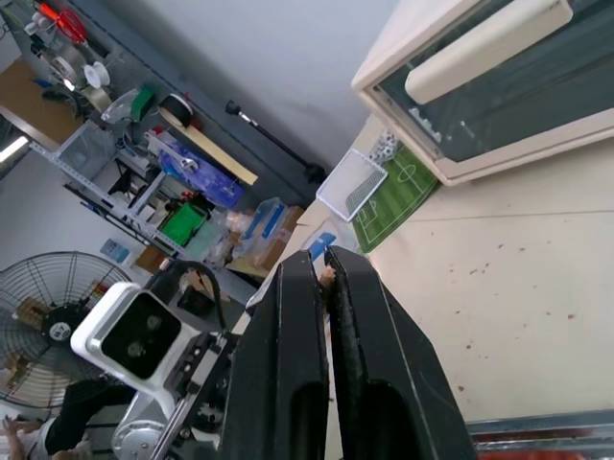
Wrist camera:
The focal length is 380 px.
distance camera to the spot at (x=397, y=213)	0.560 meters
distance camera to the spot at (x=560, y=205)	0.339 meters
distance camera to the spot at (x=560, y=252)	0.312 meters
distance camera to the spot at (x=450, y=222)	0.457 meters
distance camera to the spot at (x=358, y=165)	0.703 meters
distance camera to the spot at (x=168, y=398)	0.236 meters
